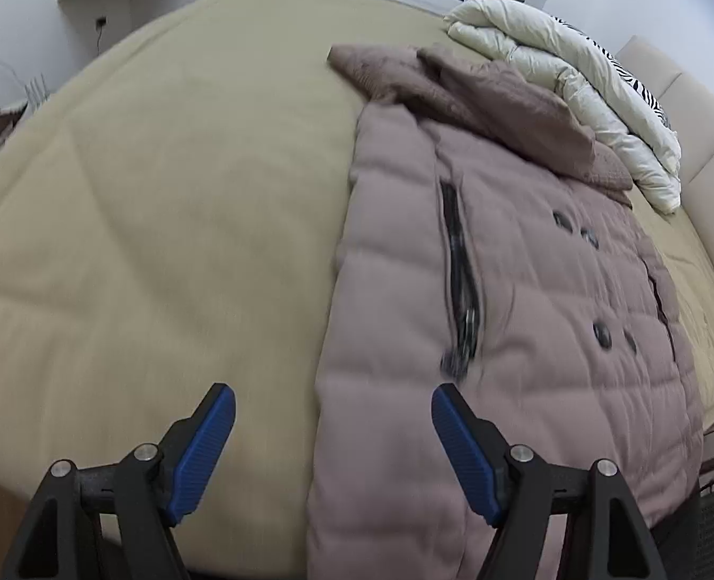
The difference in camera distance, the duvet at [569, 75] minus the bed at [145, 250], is 0.43 metres.
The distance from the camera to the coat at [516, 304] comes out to 0.18 metres.
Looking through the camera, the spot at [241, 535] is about 0.11 metres away.
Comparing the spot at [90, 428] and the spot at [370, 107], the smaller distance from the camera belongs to the spot at [90, 428].
